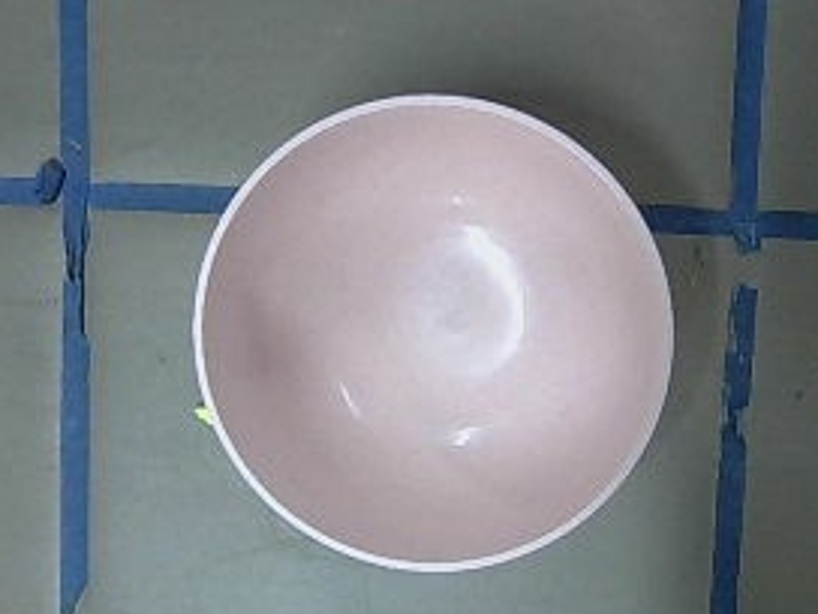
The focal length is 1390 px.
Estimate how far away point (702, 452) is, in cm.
50.8
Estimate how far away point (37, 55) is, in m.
0.491
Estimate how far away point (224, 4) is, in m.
0.488
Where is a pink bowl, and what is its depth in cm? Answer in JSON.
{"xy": [434, 320], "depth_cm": 49.5}
